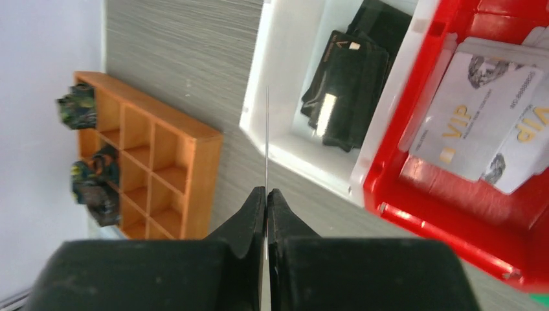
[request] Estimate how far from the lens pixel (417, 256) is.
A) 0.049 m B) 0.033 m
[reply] B) 0.033 m
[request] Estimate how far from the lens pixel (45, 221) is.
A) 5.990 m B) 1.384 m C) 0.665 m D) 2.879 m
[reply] C) 0.665 m
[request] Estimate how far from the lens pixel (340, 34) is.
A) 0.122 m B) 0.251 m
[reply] B) 0.251 m
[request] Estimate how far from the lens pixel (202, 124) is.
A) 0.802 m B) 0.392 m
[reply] B) 0.392 m
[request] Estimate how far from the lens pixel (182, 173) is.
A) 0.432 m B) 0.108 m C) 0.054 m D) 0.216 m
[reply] A) 0.432 m
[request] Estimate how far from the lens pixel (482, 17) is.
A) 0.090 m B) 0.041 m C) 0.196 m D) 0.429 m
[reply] C) 0.196 m
